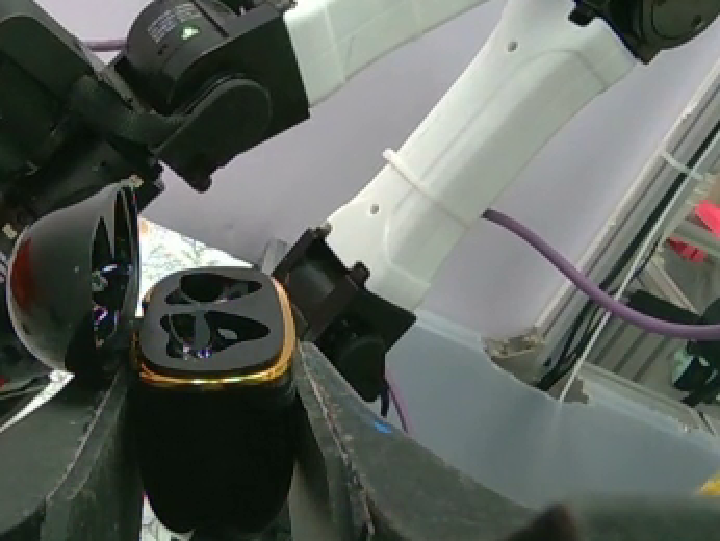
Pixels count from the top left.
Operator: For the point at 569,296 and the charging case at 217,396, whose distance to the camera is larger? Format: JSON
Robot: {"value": "point at 569,296"}
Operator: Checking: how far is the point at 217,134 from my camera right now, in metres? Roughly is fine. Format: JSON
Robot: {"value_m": 0.35}
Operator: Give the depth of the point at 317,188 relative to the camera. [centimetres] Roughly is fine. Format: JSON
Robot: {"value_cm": 80}
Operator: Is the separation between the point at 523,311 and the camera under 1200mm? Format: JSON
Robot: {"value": true}
